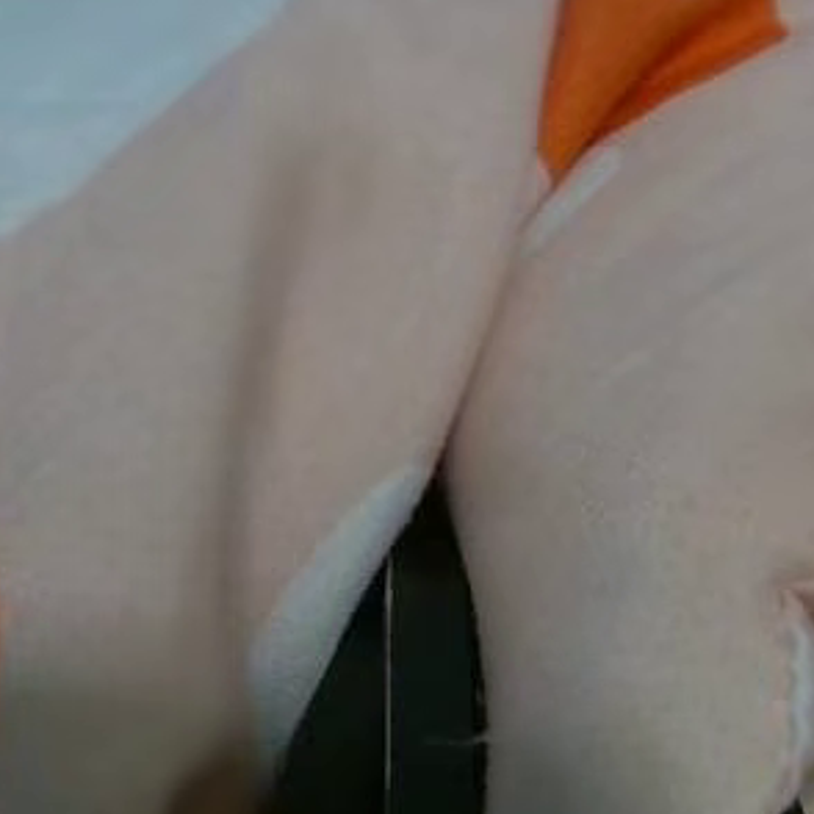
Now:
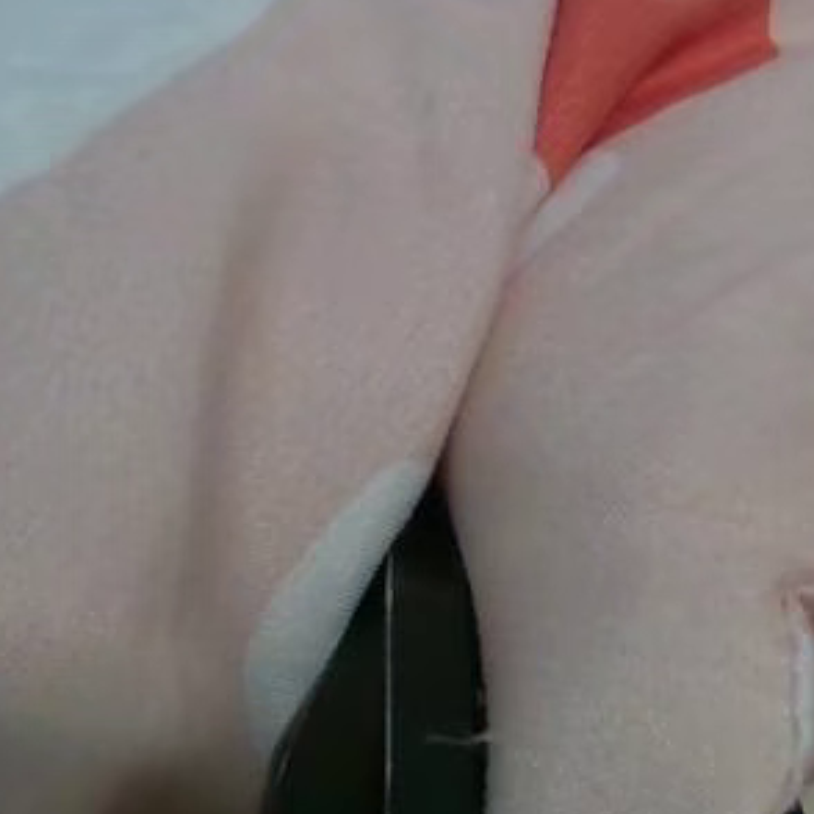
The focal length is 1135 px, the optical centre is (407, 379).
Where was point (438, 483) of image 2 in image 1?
moved
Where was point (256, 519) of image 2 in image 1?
moved
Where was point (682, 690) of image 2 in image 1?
moved
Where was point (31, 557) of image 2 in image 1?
moved
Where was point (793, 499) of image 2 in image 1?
moved
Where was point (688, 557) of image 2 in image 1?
moved
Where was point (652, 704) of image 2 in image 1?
moved
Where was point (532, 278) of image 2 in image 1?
moved
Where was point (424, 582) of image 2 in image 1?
on the gripper
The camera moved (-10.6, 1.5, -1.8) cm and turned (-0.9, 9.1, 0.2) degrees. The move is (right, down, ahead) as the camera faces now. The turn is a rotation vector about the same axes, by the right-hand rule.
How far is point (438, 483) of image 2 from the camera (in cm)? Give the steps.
Same point in image 1: it moved, so can't triangulate
Estimated depth ~ 9.0 cm
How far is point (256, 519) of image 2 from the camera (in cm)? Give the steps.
Same point in image 1: it moved, so can't triangulate
Estimated depth ~ 7.7 cm
